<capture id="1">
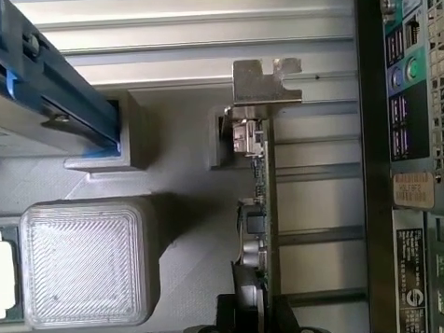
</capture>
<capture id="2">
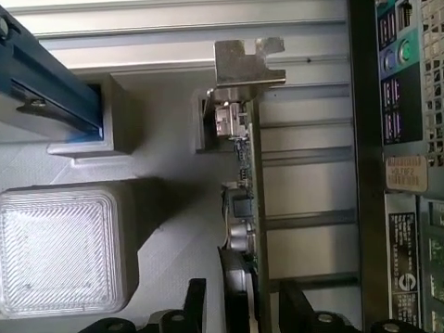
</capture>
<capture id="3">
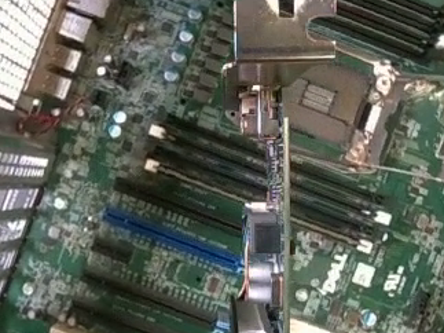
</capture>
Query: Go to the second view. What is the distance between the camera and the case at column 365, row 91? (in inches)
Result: 8.3 inches.
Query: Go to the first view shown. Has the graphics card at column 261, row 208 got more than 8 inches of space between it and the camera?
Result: No.
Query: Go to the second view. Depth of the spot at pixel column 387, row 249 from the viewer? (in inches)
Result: 8.3 inches.
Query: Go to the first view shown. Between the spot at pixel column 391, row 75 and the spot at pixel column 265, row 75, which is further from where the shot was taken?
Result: The spot at pixel column 391, row 75.
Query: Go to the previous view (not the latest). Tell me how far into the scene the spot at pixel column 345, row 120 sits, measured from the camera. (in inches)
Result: 8.9 inches.
